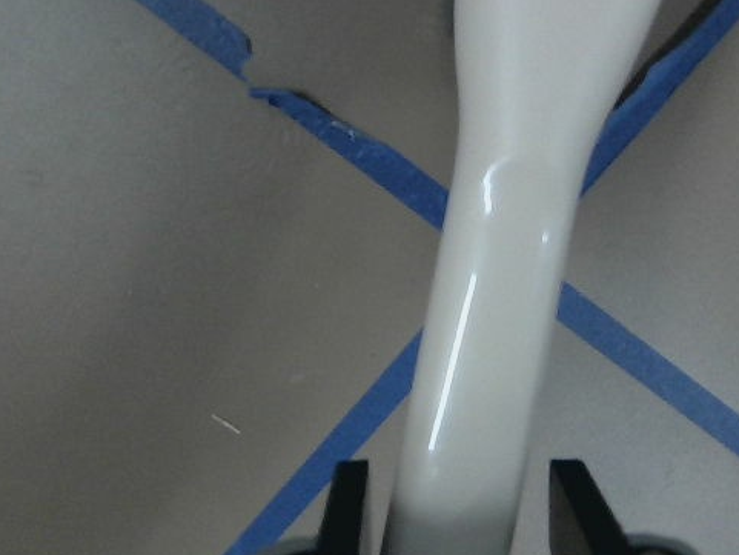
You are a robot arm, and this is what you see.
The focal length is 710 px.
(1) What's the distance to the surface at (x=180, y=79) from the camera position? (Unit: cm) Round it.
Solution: 18 cm
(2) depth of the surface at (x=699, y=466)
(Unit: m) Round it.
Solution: 0.21 m
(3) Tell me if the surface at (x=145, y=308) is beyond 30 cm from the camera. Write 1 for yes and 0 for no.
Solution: 0
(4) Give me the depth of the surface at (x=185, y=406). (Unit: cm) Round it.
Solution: 21 cm
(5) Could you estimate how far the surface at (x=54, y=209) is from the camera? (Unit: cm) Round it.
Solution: 19 cm
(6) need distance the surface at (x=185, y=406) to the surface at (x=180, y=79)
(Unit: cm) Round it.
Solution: 9 cm
